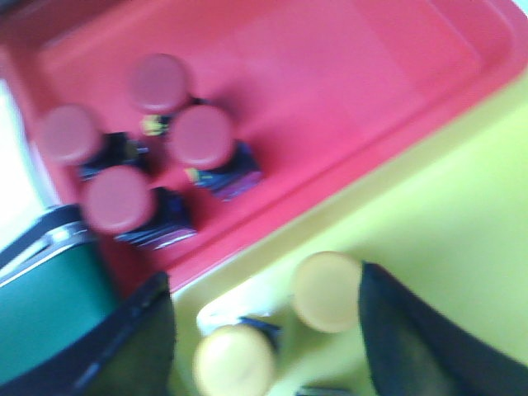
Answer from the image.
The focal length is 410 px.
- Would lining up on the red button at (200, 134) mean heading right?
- Nope
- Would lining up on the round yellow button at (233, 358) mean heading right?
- Nope
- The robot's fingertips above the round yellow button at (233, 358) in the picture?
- Yep
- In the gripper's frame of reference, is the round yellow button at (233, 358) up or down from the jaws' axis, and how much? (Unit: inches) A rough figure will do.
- Down: 3 in
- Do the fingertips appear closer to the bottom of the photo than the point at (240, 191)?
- Yep
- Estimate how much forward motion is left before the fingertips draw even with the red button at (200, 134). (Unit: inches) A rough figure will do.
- 5 in
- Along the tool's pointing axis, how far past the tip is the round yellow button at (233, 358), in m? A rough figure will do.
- 0.05 m
